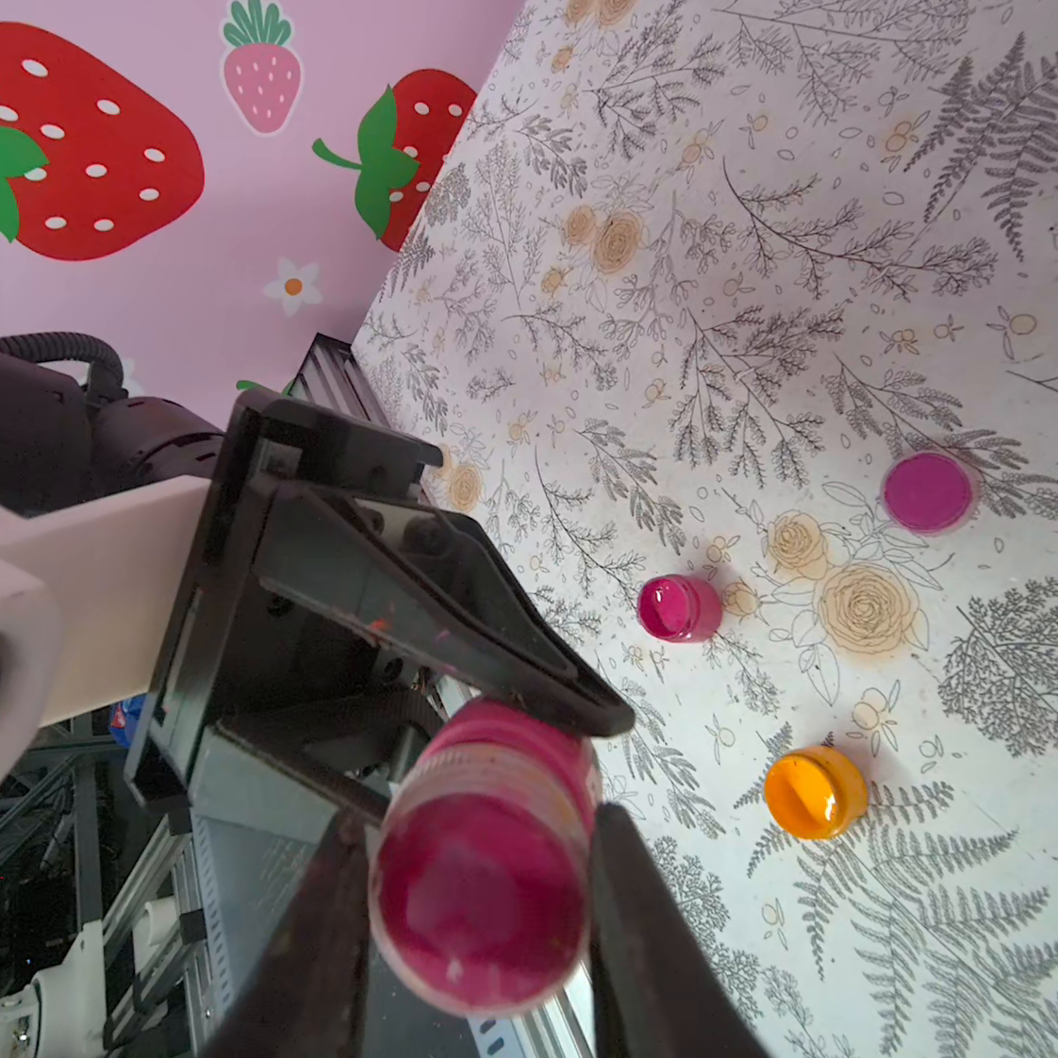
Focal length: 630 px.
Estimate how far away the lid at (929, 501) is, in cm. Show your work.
Actual span ~ 3.2 cm
Edge pixels: (929, 451), (929, 533)
Apparent span = 533 - 451 = 82 px
Distance = focal length * actual span / apparent span = 630 * 3.2 / 82 = 24.6 cm
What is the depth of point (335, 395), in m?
0.672
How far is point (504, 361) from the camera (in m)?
0.489
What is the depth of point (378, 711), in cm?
16.0
